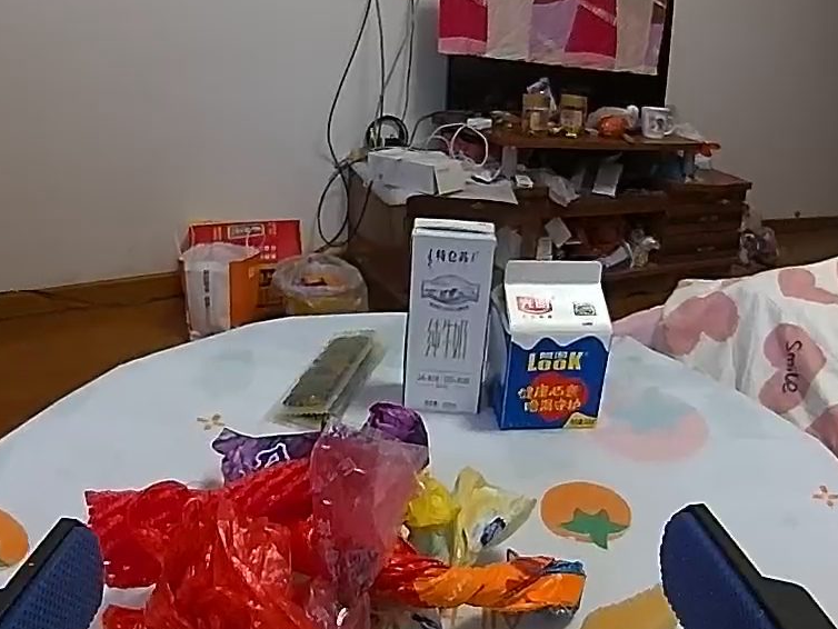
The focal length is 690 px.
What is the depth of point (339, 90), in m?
2.155
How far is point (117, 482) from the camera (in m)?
0.392
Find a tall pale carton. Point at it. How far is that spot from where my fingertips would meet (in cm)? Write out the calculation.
Where the fingertips would meet: at (379, 513), depth ~ 12.9 cm
Tall pale carton: at (454, 251), depth ~ 44.7 cm
Ahead = object depth - fingertip depth = 44.7 - 12.9 = 31.8 cm
Right of the fingertips ~ 5.1 cm
Down from the fingertips ~ -8.4 cm
Distance = sqrt(ahead**2 + right**2 + down**2) = sqrt(31.8**2 + 5.1**2 + (-8.4)**2) = 33.3 cm
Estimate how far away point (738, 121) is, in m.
2.816
